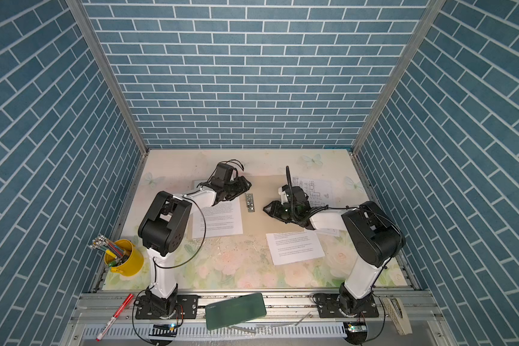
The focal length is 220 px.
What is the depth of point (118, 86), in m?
0.979
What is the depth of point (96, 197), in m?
0.863
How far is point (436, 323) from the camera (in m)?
0.726
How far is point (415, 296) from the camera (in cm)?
79.3
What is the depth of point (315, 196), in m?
1.049
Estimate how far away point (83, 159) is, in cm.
79.6
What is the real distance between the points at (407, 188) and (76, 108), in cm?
127.1
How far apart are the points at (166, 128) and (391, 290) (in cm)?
121.0
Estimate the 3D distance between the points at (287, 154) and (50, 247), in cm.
104.5
